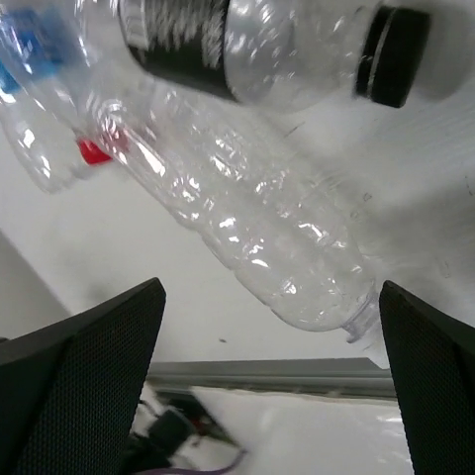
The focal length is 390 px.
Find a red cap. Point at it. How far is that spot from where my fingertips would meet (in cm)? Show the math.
Where the fingertips would meet: at (270, 286), depth ≈ 14.9 cm
Red cap: at (92, 153), depth ≈ 25.7 cm
Ahead = object depth − fingertip depth = 25.7 − 14.9 = 10.8 cm
Right of the fingertips ≈ -12.4 cm
Down from the fingertips ≈ -7.6 cm
Straight-line distance = √(ahead² + right² + down²) = √(10.8² + (-12.4)² + (-7.6)²) = 18.1 cm
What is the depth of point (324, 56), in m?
0.13
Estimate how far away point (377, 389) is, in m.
0.29
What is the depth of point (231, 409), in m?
0.49
